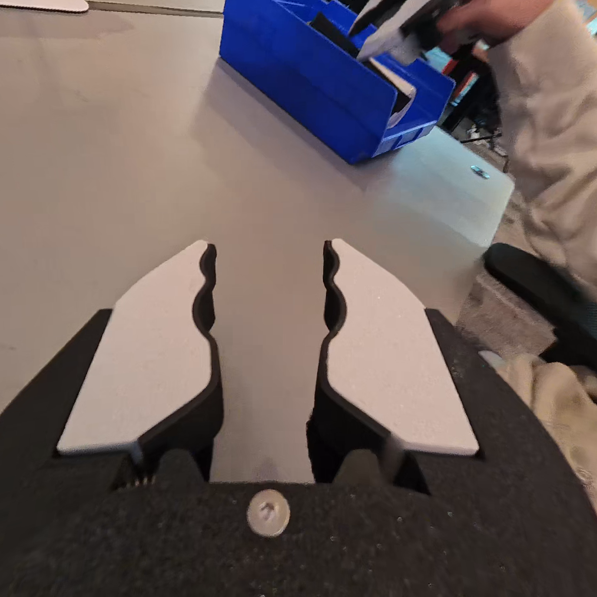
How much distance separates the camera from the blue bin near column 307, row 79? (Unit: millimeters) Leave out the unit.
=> 413
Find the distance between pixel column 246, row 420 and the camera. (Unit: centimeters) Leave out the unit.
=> 21
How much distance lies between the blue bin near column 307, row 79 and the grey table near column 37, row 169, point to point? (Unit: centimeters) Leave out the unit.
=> 32
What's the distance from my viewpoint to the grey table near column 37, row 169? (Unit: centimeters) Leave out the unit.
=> 24
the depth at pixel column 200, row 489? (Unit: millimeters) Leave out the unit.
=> 53
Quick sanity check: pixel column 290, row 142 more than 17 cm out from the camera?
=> yep
